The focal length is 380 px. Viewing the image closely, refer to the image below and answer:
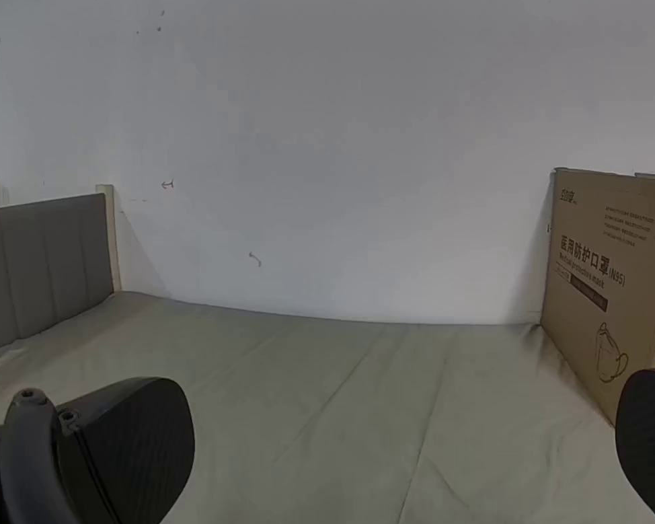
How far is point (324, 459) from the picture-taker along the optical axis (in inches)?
24.54

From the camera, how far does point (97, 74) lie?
4.024 feet

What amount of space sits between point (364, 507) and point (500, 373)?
1.636 feet

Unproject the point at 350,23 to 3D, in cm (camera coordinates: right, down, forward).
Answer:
(4.2, -71.0, 99.7)

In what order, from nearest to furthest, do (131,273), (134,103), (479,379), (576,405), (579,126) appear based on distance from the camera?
1. (576,405)
2. (479,379)
3. (579,126)
4. (134,103)
5. (131,273)

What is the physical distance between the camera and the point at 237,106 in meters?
1.139

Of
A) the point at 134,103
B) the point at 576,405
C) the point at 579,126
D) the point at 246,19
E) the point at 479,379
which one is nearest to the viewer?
the point at 576,405

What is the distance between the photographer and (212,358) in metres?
0.955

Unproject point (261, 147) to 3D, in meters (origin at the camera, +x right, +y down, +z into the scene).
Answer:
(-0.213, -0.346, 1.155)

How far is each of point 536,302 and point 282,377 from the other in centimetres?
80.6

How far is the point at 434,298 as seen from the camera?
1163 mm

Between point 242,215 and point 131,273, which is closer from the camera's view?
point 242,215

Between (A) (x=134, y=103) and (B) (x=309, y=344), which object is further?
(A) (x=134, y=103)

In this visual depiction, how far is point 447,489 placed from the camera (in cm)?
53.0

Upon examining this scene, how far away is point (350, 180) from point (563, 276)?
26.84 inches

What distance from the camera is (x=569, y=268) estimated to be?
0.886 metres

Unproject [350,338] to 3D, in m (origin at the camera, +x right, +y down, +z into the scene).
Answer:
(0.058, 0.218, 1.082)

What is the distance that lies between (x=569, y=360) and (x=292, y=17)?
4.216 ft

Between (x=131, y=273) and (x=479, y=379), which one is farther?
(x=131, y=273)

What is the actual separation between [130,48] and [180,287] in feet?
2.919

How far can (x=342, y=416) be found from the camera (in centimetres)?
73.9

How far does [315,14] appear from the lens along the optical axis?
101.1 cm

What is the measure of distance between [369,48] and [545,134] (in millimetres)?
597
